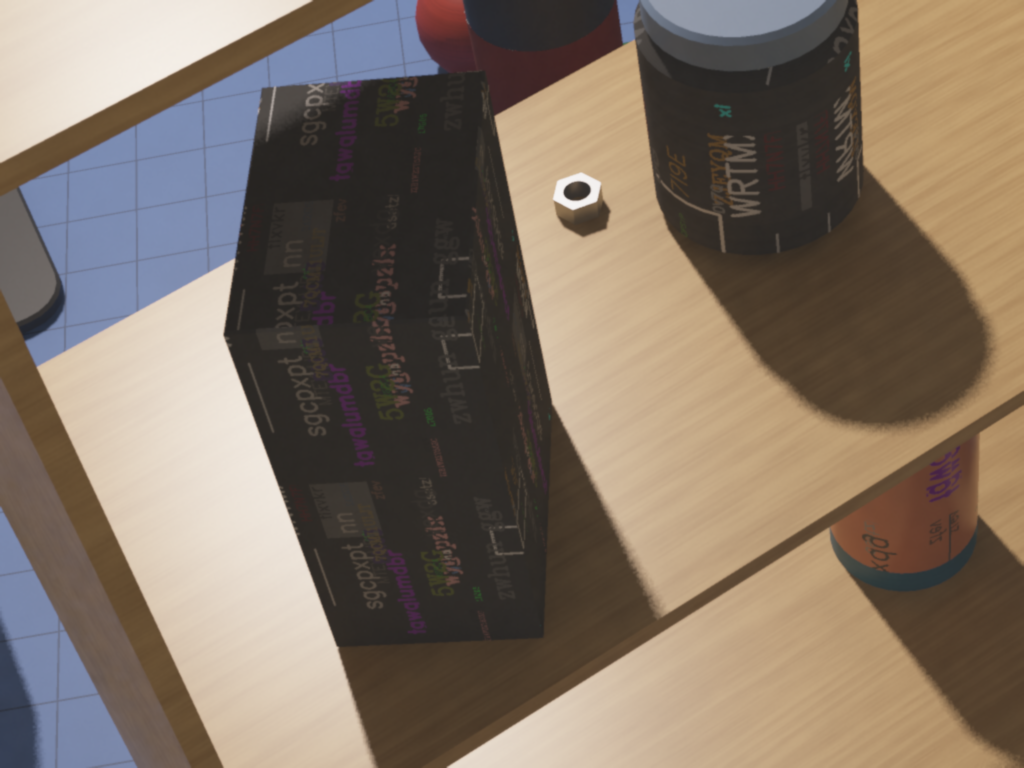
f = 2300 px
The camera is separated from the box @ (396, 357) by 623 millimetres.
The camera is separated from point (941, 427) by 758 millimetres.
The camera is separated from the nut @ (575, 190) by 846 millimetres.
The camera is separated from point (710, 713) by 1038 millimetres.
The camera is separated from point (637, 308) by 810 millimetres.
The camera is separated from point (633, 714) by 1043 millimetres.
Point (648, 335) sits 801 millimetres from the camera.
